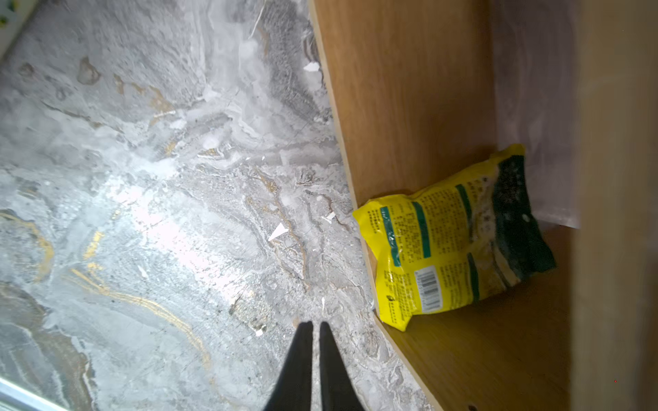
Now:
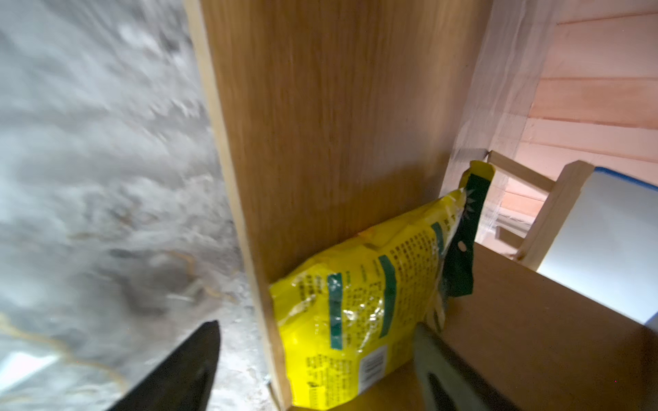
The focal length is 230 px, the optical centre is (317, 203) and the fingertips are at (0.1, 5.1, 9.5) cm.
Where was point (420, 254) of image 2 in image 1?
[444, 201]
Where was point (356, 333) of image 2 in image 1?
[406, 251]
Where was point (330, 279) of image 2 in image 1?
[382, 210]
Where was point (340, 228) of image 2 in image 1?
[402, 187]
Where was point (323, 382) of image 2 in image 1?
[396, 297]
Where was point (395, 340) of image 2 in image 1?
[441, 264]
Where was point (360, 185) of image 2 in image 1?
[411, 162]
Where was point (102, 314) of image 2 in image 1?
[301, 216]
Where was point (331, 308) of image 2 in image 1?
[387, 230]
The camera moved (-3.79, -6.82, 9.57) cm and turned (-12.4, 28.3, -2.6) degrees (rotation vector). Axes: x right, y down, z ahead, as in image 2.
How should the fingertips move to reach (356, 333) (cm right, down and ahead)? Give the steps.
Same point in image 1: (406, 251)
Lens distortion: small
Corrected for the turn = (406, 251) rotated by (12.4, -28.3, 2.6) degrees = (286, 199)
Disparity in y = 199 - 333 = -134 px
Pixels from centre = 199 - 203 = -4 px
Depth = (focal length * move down - pixels from centre * move ahead) / disparity = (230 * (-6.82) - (-4) * 9.57) / (-134) = (-1568.6 - (-38.28)) / (-134) = -1530.32 / (-134) = 11.4 cm
Right of the camera: about 2.0 cm
Down from the camera: about 6.0 cm
Offset = (right, down, depth) - fingertips = (2.0, 6.0, 11.4) - (0.1, 5.1, 9.5) = (1.9, 0.9, 1.9) cm
Between the fingers? maybe
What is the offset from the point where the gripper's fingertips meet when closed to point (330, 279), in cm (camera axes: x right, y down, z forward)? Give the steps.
Same point in image 1: (382, 210)
Lens distortion: small
Corrected for the turn = (382, 210) rotated by (12.4, -28.3, 2.6) degrees = (266, 159)
Disparity in y = 159 - 279 = -120 px
Pixels from centre = 159 - 203 = -44 px
Depth = (focal length * move down - pixels from centre * move ahead) / disparity = (230 * (-6.82) - (-44) * 9.57) / (-120) = (-1568.6 - (-421.08)) / (-120) = -1147.52 / (-120) = 9.6 cm
Right of the camera: about 0.6 cm
Down from the camera: about 3.0 cm
Offset = (right, down, depth) - fingertips = (0.6, 3.0, 9.6) - (0.1, 5.1, 9.5) = (0.5, -2.1, 0.1) cm
Between the fingers? no
